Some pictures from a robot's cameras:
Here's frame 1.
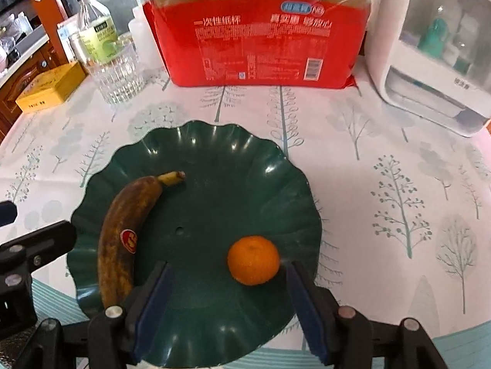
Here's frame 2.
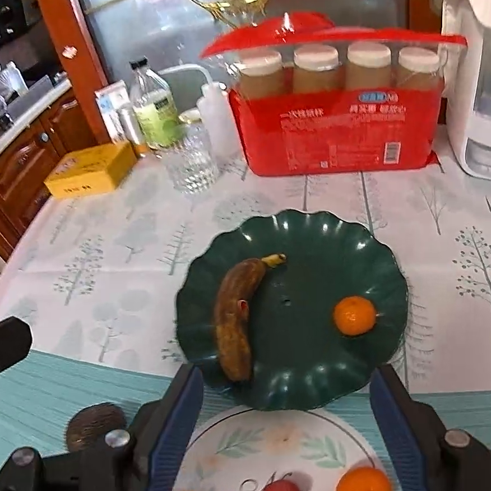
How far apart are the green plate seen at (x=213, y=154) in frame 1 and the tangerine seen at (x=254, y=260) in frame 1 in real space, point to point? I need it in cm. 12.8 cm
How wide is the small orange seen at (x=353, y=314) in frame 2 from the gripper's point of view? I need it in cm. 4.2 cm
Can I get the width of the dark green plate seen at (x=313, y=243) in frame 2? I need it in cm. 24.1 cm
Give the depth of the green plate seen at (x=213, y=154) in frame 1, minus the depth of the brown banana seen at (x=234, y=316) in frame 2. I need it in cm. -7.8 cm
